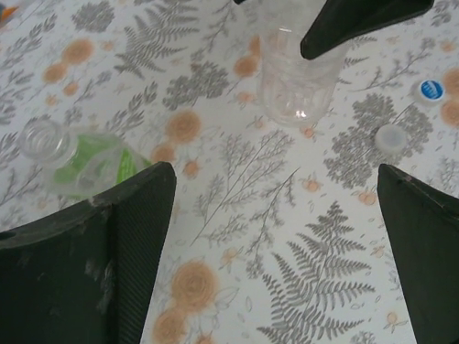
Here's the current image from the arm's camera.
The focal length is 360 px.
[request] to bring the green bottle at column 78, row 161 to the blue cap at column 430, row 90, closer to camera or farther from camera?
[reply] farther
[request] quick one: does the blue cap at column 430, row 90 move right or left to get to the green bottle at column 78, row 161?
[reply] left
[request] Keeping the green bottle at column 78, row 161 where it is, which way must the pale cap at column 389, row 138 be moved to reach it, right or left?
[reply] left
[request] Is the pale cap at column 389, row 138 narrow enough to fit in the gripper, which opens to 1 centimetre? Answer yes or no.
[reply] no
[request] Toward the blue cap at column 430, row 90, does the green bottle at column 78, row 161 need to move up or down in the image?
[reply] up
